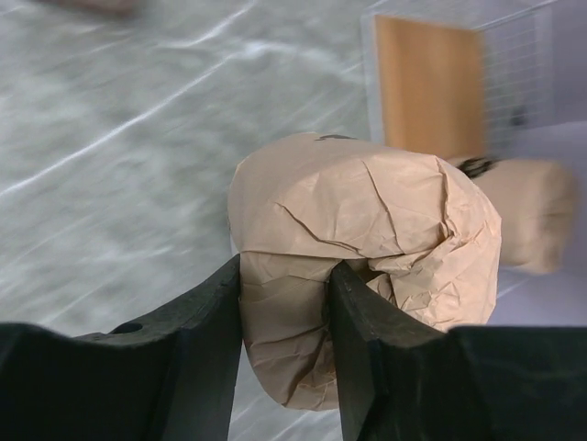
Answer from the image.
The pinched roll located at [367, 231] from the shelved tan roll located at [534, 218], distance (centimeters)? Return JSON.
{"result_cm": 25.0}
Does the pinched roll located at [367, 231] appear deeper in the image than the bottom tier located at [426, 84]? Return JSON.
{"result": false}
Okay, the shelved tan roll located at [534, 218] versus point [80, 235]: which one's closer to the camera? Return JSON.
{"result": "point [80, 235]"}
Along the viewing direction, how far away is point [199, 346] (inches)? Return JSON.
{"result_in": 3.1}
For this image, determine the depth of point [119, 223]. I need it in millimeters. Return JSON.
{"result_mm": 236}
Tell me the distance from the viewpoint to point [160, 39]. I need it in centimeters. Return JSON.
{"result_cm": 24.3}
